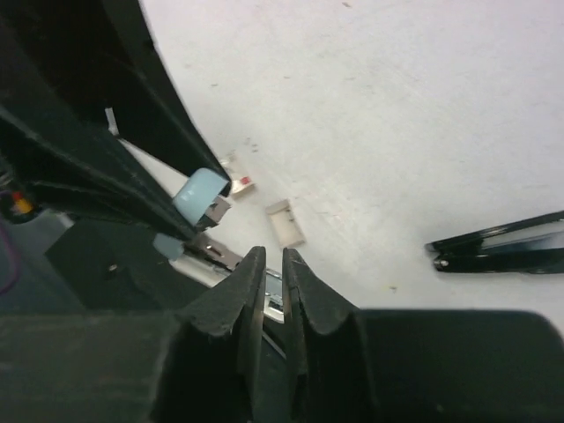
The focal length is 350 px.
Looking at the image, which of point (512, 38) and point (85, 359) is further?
point (512, 38)

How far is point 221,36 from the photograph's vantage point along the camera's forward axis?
0.477m

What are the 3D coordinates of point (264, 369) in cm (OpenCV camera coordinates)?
(-1.7, 17.4, 37.6)

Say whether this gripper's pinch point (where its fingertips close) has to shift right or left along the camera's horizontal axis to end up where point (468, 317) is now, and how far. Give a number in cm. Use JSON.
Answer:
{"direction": "right", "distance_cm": 2.1}

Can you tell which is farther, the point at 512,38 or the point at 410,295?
the point at 512,38

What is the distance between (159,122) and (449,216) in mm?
329

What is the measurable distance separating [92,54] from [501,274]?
403 millimetres

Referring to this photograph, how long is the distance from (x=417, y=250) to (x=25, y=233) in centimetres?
49.5

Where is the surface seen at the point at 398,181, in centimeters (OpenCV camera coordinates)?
(13.6, -3.2, 39.8)

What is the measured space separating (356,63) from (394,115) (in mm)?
85

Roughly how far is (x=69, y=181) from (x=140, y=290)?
291 mm

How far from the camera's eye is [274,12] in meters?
0.472

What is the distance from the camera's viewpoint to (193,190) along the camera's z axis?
0.536ft

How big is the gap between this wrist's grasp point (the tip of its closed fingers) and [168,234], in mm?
61

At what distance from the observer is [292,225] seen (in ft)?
1.326

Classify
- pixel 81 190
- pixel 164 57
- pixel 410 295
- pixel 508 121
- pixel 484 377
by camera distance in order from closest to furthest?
pixel 484 377, pixel 81 190, pixel 410 295, pixel 508 121, pixel 164 57

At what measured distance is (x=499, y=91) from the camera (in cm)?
40.3

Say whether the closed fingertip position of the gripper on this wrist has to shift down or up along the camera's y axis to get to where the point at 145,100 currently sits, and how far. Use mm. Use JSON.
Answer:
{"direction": "up", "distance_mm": 70}

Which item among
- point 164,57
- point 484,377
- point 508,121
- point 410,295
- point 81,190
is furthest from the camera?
point 164,57

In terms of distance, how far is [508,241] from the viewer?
1.151 feet

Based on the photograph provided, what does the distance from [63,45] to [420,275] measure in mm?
362

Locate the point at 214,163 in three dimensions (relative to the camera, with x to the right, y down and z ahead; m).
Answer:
(-0.034, -0.024, 0.178)

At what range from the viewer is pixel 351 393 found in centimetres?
4.1

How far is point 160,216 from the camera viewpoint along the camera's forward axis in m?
0.159

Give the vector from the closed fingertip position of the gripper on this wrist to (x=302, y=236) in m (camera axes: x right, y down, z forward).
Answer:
(0.029, 0.011, 0.249)

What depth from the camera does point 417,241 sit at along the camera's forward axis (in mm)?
381

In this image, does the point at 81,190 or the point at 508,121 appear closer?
the point at 81,190
